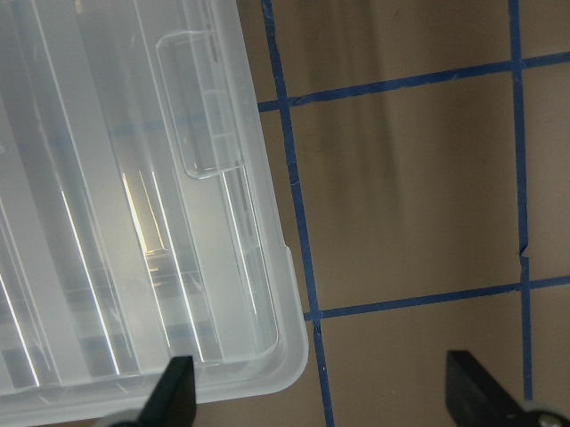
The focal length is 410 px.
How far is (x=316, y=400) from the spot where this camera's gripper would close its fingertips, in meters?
0.37

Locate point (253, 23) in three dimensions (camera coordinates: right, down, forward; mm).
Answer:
(-33, -187, 408)

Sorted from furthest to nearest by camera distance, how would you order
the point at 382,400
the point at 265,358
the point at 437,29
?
the point at 382,400, the point at 437,29, the point at 265,358

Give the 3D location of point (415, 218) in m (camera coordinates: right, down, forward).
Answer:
(0.138, 0.005, 0.446)

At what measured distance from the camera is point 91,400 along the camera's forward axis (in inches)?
12.83

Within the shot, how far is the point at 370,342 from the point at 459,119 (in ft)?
0.86

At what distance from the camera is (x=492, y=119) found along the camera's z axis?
423 mm

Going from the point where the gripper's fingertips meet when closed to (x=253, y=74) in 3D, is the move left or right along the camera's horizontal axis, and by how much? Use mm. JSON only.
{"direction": "left", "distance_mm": 46}

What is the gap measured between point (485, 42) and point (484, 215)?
17.6 cm

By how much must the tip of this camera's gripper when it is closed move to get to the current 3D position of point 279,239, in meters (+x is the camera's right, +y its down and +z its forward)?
(-0.017, -0.040, 0.115)

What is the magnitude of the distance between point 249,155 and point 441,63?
259mm

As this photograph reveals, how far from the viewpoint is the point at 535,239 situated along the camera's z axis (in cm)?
44.8

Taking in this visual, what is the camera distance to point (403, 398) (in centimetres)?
49.2

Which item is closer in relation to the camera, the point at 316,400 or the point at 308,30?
the point at 308,30

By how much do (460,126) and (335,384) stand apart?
0.32 metres

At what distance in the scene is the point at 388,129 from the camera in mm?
427

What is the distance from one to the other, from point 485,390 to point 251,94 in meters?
0.20

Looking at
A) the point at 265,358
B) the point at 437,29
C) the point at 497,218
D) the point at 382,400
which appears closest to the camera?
the point at 265,358

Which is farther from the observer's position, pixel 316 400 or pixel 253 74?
pixel 316 400

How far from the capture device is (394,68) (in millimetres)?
415

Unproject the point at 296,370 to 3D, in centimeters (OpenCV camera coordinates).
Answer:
(0.6, 10.9, 28.6)

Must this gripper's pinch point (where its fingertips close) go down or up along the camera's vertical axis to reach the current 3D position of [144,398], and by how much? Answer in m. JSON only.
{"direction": "down", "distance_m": 0.085}

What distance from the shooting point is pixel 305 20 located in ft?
1.33

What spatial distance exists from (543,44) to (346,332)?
1.188 feet

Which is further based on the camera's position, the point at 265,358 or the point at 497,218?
the point at 497,218

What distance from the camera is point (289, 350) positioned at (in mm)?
293

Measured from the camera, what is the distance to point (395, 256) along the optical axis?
0.46 m
